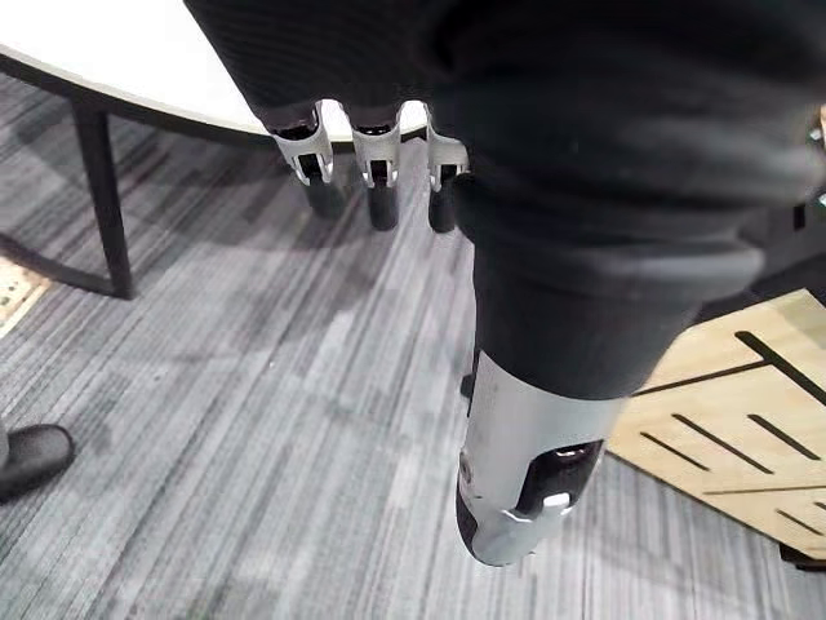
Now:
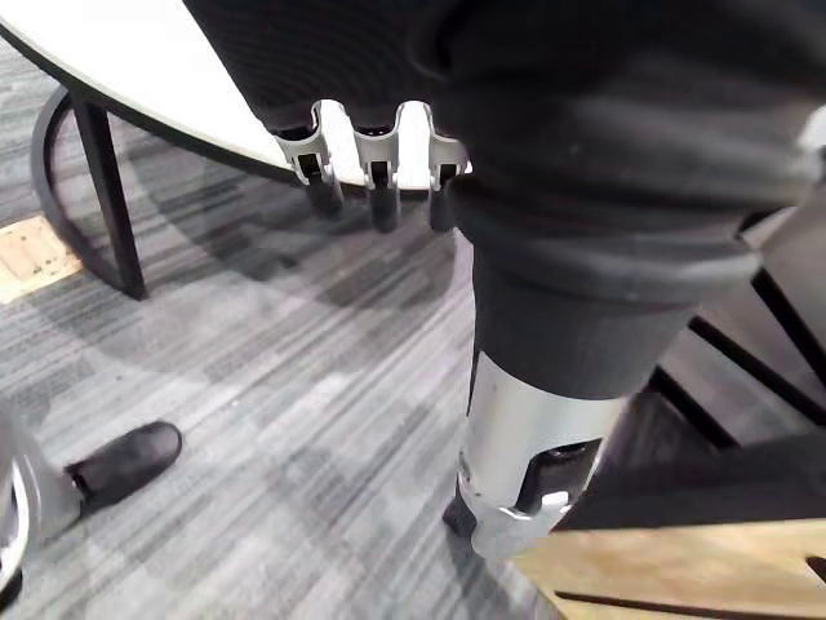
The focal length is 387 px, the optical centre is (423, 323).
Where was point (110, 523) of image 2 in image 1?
[220, 493]
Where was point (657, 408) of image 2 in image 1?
hidden
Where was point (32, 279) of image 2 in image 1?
[6, 312]
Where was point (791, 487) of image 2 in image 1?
hidden
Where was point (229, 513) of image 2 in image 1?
[310, 449]
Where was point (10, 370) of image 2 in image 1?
[45, 407]
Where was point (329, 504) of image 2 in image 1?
[383, 414]
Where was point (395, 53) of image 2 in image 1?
on the gripper
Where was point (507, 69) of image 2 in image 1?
on the gripper
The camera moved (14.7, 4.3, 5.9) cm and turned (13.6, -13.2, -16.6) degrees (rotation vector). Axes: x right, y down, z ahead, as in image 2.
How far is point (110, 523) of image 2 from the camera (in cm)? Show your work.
Same point in image 1: (220, 493)
Lens distortion: small
Without the rotation = (220, 493) rotated by (-13.6, 13.2, 16.6) degrees = (254, 533)
Shift in x = 254 - 110 = 144 px
Pixels from centre = 254 - 423 = -169 px
Depth = (focal length * move right - pixels from centre * move ahead) / shift = (387 * 14.7 - (-169) * 5.9) / 144 = (5688.9 - (-997.1)) / 144 = 6686 / 144 = 46.4 cm
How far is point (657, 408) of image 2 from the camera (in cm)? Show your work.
Same point in image 1: hidden, so can't triangulate
Depth ≈ 89.7 cm
